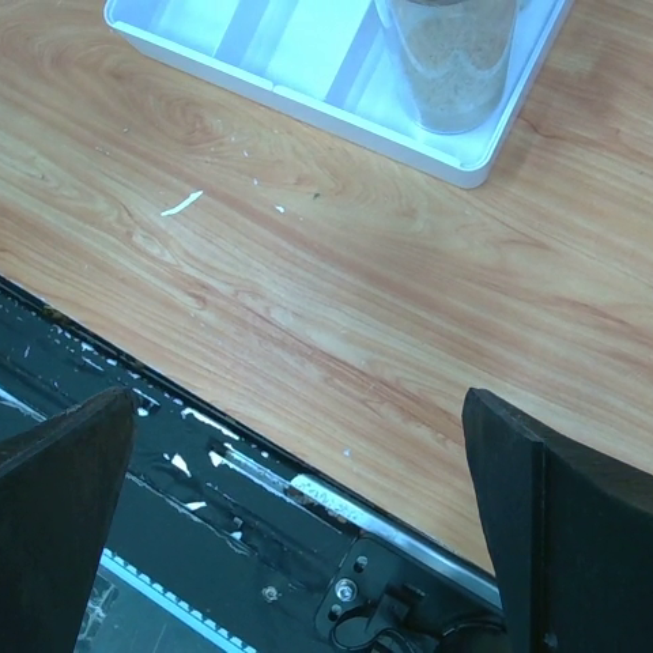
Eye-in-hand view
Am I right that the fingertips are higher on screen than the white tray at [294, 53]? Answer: No
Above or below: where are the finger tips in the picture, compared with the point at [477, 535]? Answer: Above
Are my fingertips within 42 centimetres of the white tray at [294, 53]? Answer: Yes
